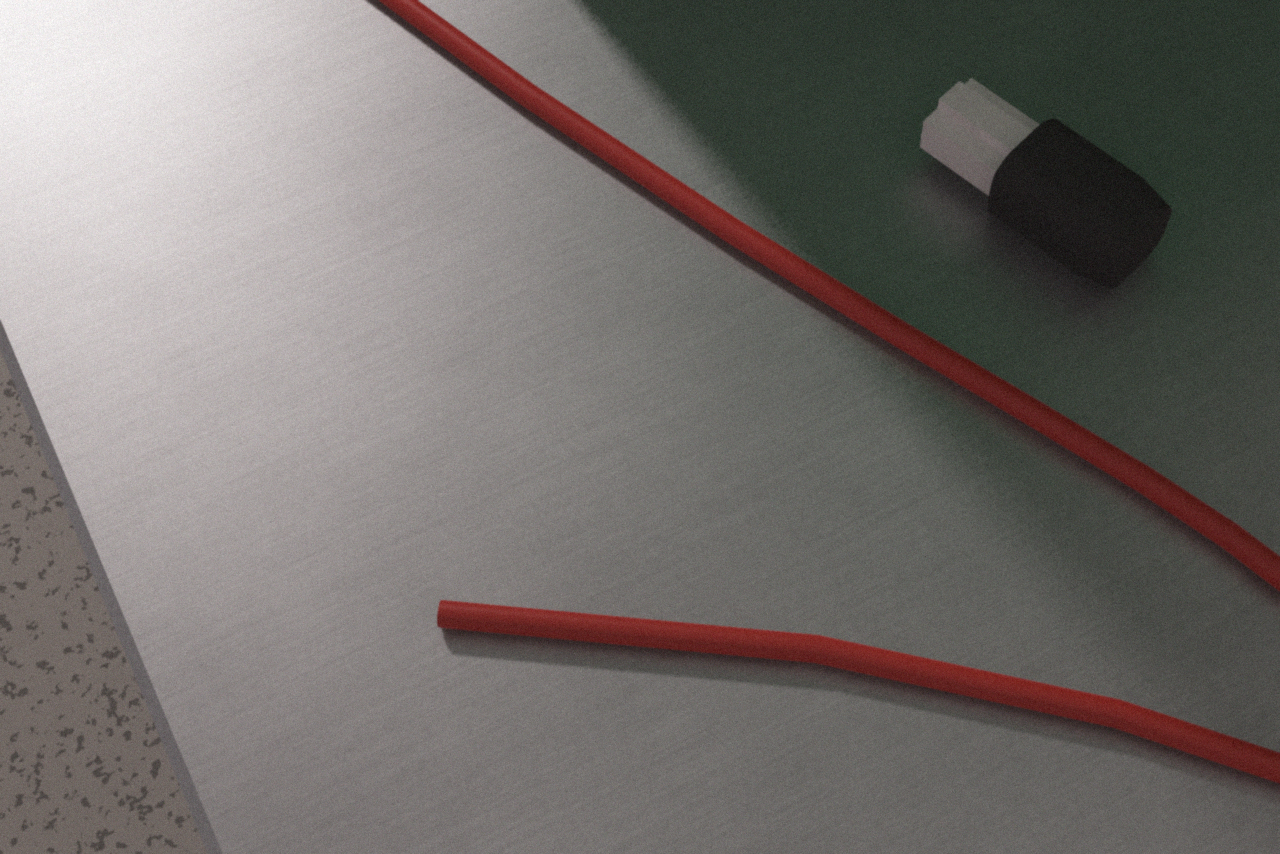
Please verify whether the lens is less than 550 mm from the plug @ <1048, 184>. Return a boolean. -> True
How far is the point at <1015, 372> from where the picture was taken, in mm? -> The depth at the point at <1015, 372> is 288 mm.
From the camera, how far is the point at <391, 767>, in mm? -> The z-distance from the camera to the point at <391, 767> is 261 mm.
what is distance of the point at <1223, 520> to the camera
Answer in mm. -> The point at <1223, 520> is at a depth of 271 mm.
How far is the point at <830, 409> from where the picture was taken, in mm? -> From where the picture was taken, the point at <830, 409> is about 286 mm away.
